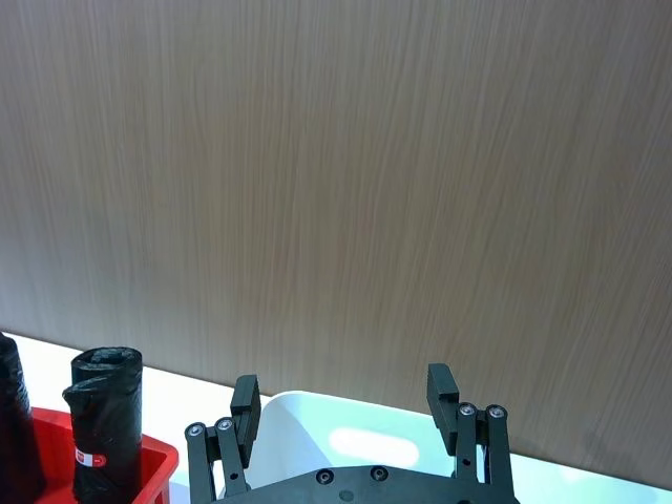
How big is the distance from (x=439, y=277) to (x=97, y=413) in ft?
1.026

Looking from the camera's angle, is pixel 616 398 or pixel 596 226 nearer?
pixel 596 226

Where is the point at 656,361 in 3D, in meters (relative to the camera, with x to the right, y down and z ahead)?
(0.310, 0.105, 0.393)

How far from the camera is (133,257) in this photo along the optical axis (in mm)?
490

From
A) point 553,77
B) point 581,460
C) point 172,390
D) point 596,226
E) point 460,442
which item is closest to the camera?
point 460,442

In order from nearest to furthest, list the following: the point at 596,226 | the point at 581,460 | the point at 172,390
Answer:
the point at 596,226 → the point at 581,460 → the point at 172,390

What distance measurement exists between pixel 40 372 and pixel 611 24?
69.3cm

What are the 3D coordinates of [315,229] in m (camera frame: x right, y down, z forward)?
(-0.019, -0.024, 0.425)

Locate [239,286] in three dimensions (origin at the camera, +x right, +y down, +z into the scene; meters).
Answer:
(-0.107, 0.038, 0.471)

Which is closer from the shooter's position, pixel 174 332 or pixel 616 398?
pixel 616 398

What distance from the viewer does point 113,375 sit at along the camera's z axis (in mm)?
293

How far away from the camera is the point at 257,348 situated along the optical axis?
497 millimetres

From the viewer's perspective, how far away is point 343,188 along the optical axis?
403 millimetres

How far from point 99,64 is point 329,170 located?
0.258 m

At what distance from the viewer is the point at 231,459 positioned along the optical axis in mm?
125

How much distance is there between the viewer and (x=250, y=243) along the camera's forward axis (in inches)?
17.64

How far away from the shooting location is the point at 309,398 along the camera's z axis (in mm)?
359

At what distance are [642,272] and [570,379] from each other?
12.9 centimetres

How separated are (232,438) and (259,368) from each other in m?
0.389

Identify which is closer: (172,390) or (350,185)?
(350,185)

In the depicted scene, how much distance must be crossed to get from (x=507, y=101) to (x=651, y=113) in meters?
0.109

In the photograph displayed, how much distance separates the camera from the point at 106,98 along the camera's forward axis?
0.425 m

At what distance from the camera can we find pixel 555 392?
42.9 centimetres
